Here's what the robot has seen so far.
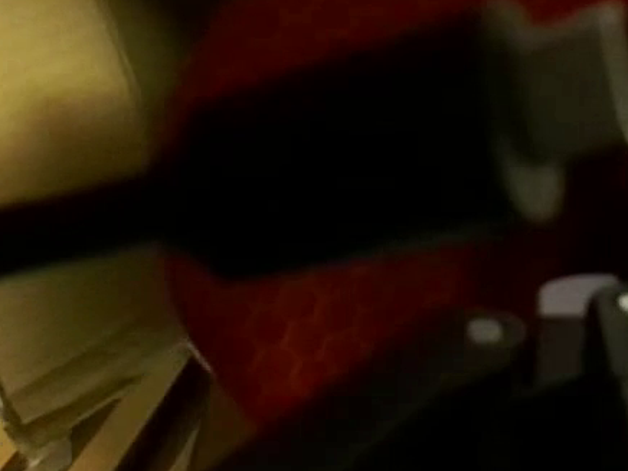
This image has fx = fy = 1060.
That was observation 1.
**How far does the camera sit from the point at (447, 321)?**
12.1 cm

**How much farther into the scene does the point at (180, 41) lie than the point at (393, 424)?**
30.7 cm

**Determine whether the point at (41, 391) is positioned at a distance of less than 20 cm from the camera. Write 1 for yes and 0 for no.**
0

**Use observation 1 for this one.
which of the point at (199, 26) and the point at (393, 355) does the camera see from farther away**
The point at (199, 26)

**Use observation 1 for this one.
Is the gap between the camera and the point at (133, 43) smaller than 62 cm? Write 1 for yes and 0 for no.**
1

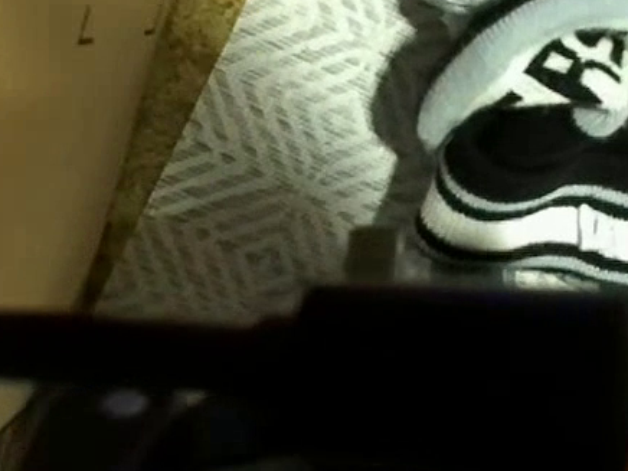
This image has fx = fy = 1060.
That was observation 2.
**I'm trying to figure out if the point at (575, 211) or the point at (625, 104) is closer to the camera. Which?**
The point at (625, 104)

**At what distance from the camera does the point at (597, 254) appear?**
39.5 cm

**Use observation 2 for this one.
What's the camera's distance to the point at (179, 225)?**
46.0 cm

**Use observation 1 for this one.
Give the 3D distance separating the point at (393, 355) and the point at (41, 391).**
26.5 cm

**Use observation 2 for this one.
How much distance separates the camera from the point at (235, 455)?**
11.6 cm

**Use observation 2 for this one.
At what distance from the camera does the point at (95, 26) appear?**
35.6 cm

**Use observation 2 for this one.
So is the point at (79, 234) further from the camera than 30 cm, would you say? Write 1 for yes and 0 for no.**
1

